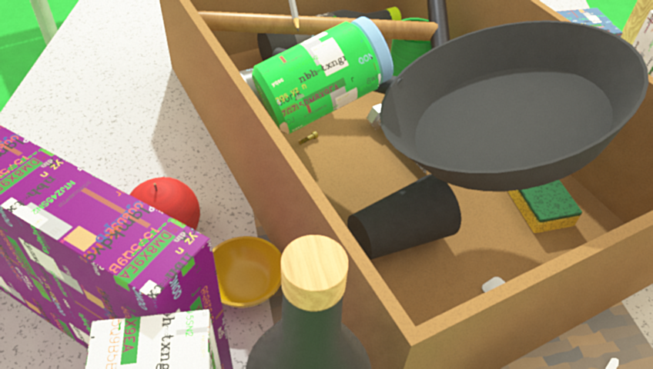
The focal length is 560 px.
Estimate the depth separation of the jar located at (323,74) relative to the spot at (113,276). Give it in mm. approximately 188 mm
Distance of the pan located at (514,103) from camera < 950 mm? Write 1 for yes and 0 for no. 1
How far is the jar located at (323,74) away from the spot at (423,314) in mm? approximately 263 mm
